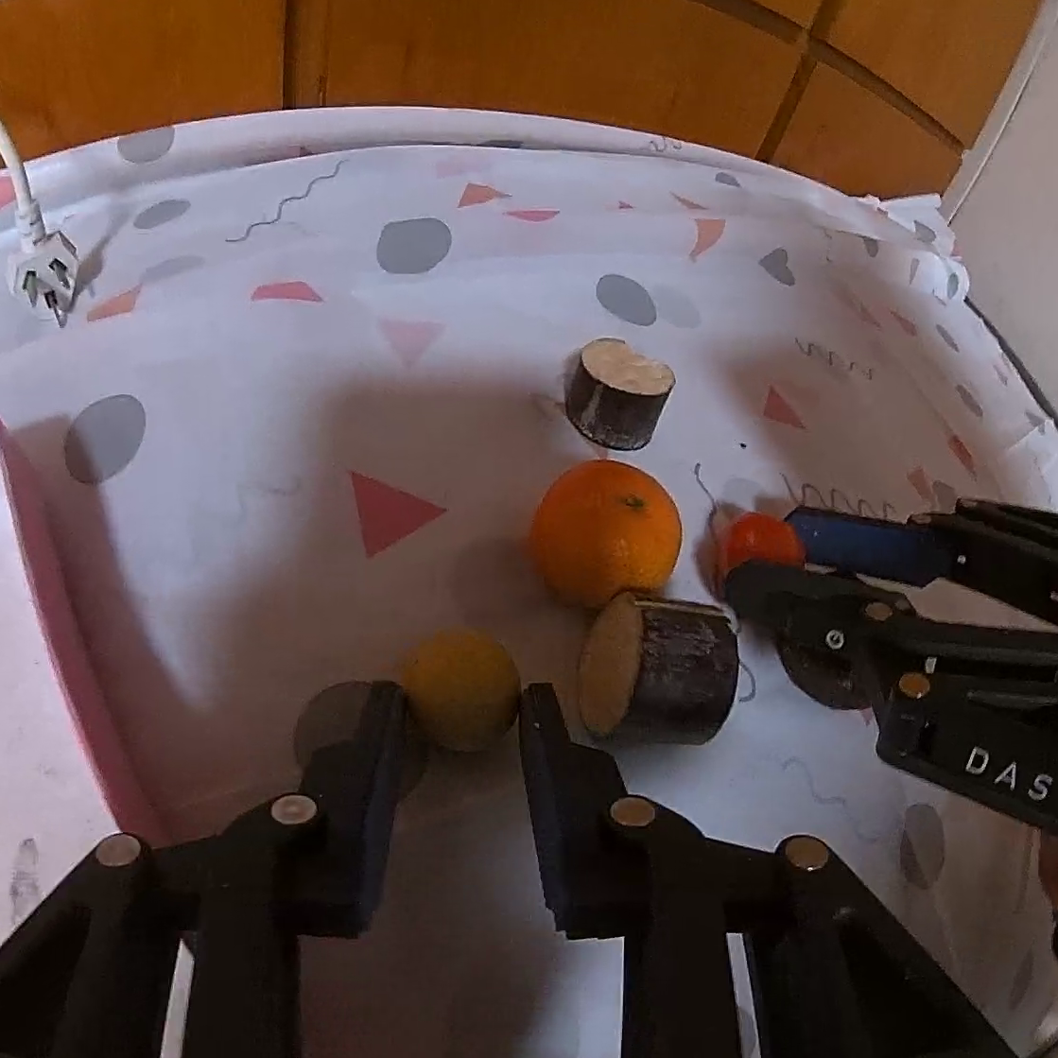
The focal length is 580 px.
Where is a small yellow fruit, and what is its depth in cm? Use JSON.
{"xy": [461, 686], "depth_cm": 11.6}
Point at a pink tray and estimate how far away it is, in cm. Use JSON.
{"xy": [20, 493], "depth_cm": 11.2}
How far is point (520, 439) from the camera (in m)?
0.19
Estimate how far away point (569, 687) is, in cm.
14.3
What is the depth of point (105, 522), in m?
0.14
